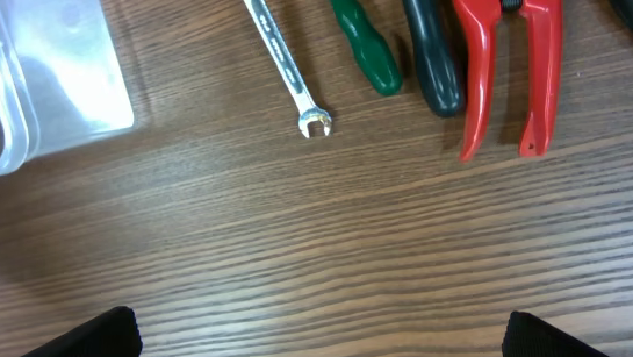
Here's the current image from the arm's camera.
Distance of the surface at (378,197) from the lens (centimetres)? 23.8
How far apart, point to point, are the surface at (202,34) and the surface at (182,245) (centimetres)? 14.4
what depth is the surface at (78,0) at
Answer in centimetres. 24.4
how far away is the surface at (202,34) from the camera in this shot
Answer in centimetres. 23.5
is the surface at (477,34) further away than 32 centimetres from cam Nope
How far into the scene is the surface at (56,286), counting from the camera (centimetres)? 29.8
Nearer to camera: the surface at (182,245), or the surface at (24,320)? surface at (182,245)
